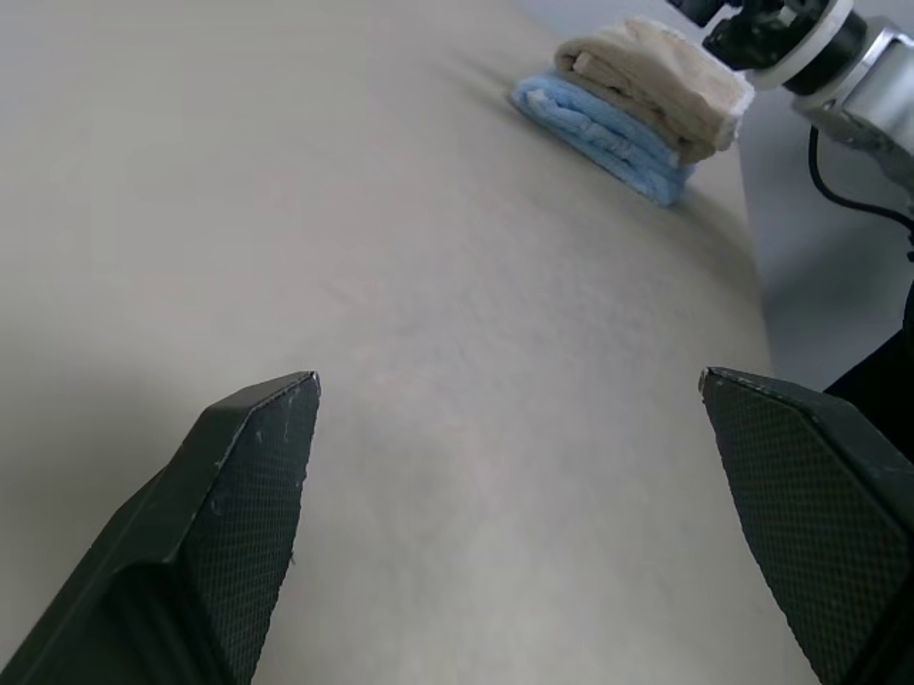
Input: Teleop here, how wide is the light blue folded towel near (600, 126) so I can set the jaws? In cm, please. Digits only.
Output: 4.0
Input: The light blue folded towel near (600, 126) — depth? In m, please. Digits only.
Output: 0.425
